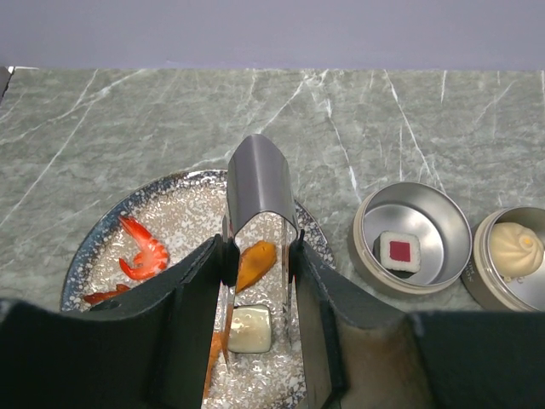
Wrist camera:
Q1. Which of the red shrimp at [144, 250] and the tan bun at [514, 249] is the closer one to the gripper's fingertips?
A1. the red shrimp

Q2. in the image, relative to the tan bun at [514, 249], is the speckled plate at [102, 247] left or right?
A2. left

